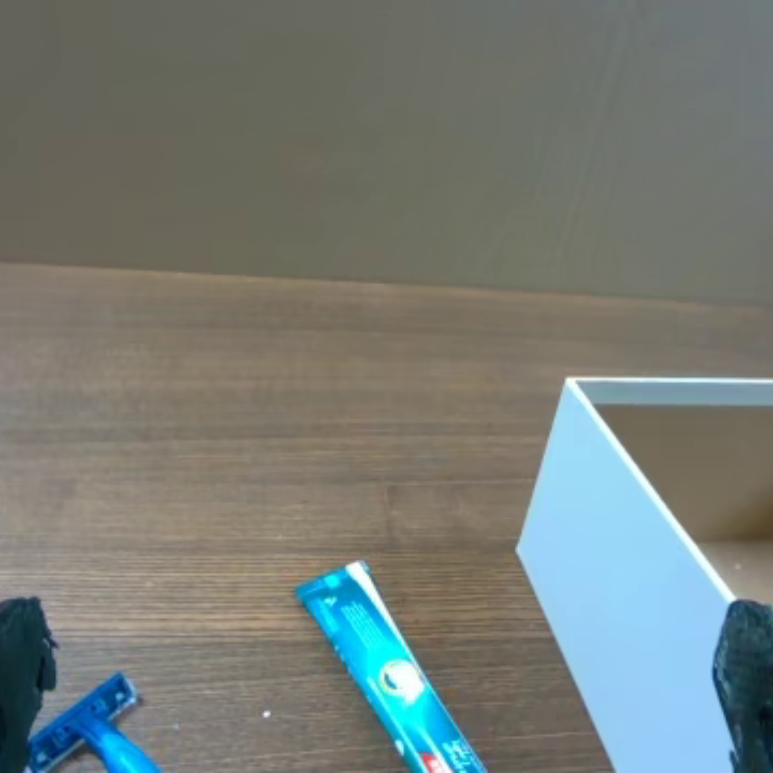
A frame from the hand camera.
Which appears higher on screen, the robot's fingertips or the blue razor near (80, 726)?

In the image, the robot's fingertips appear higher than the blue razor near (80, 726).

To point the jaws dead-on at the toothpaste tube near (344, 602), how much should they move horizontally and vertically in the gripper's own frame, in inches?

Shift 0.7 in to the left and 5.6 in down.

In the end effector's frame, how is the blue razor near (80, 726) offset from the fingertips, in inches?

In the end effector's own frame, reaching the blue razor near (80, 726) takes a move of 4.1 in to the left, 5.4 in down and 3.6 in forward.

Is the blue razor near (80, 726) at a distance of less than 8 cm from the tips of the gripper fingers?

no

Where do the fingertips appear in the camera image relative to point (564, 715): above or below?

In the camera image, the fingertips are above point (564, 715).

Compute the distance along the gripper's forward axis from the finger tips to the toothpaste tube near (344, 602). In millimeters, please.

157 mm along the approach axis.

